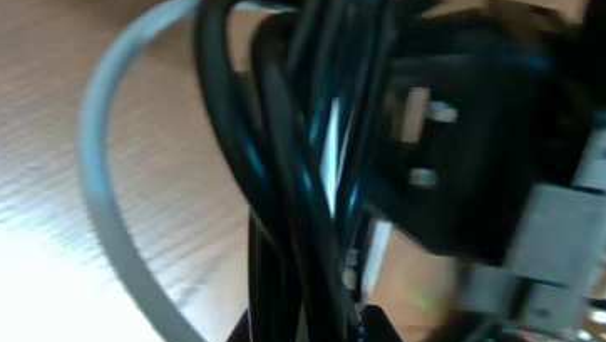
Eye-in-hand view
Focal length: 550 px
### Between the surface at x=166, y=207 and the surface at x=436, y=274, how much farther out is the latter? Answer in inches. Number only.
7

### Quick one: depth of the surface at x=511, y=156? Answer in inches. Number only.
6

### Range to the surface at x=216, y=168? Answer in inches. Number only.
12

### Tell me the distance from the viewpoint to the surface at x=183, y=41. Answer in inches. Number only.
11

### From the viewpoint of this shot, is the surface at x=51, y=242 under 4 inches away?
No

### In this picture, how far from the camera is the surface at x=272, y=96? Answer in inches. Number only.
3

